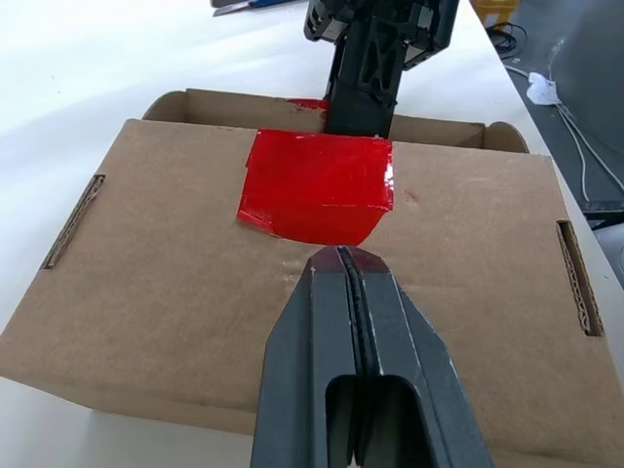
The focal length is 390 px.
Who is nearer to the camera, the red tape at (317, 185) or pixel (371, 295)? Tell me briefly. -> Comparing the red tape at (317, 185) with pixel (371, 295), the nearer to the camera is pixel (371, 295).
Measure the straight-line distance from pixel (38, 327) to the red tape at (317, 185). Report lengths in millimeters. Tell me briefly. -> From pixel (38, 327) to the red tape at (317, 185) it is 87 mm.
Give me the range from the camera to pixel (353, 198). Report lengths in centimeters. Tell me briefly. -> Measured from the camera, pixel (353, 198) is 11.7 cm away.
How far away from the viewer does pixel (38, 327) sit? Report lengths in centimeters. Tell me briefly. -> The camera sees pixel (38, 327) at a depth of 10.2 cm.
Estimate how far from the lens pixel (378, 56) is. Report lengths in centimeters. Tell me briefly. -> The camera sees pixel (378, 56) at a depth of 16.4 cm.
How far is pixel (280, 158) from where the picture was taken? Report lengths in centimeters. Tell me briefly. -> The depth of pixel (280, 158) is 12.7 cm.
